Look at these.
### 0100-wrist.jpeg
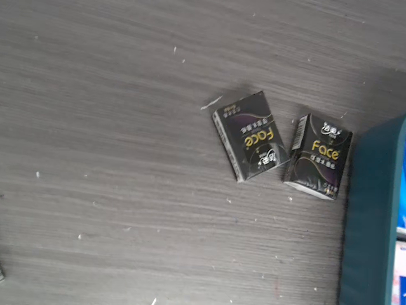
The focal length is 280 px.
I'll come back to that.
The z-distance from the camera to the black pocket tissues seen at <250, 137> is 24 centimetres.
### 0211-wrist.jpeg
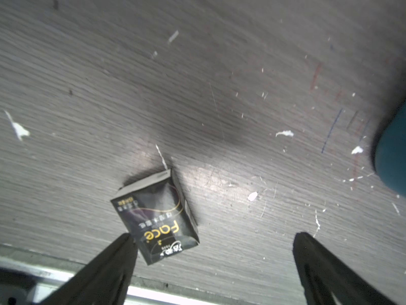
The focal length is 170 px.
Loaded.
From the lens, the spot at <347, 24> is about 12 centimetres away.
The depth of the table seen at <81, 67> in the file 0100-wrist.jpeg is 24 centimetres.
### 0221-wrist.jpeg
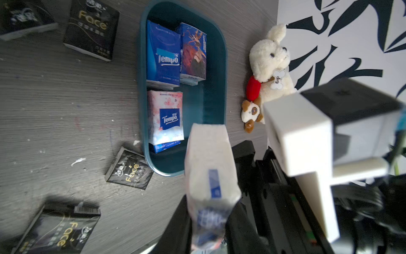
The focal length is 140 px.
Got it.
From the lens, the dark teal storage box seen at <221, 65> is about 28 centimetres away.
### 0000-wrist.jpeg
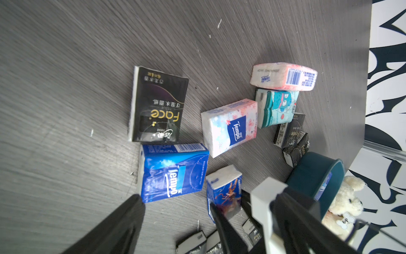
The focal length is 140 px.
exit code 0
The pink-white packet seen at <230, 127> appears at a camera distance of 17 centimetres.
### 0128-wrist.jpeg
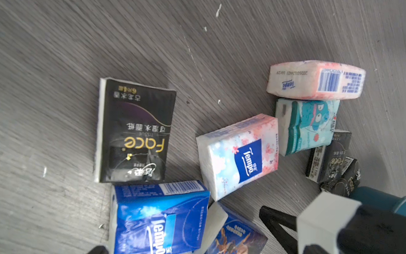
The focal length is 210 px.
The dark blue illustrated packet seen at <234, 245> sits 19 centimetres from the camera.
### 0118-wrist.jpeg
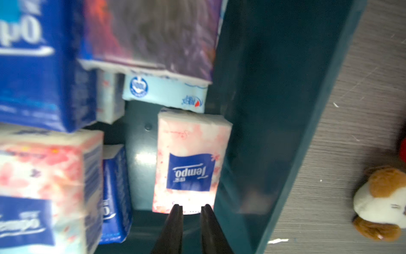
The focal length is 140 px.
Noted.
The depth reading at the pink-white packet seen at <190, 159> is 9 centimetres.
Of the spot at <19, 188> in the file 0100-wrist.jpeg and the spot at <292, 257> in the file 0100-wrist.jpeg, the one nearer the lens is the spot at <19, 188> in the file 0100-wrist.jpeg.
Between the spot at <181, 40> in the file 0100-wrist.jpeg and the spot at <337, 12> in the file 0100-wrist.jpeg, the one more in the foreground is the spot at <181, 40> in the file 0100-wrist.jpeg.
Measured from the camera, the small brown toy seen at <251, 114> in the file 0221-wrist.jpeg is 43 centimetres away.
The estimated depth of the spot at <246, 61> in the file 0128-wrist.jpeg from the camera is 19 centimetres.
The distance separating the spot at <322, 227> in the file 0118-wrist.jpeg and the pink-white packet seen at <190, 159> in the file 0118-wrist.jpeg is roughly 21 centimetres.
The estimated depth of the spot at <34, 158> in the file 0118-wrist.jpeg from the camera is 6 centimetres.
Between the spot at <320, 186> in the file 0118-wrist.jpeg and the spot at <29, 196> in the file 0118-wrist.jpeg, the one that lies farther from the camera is the spot at <320, 186> in the file 0118-wrist.jpeg.
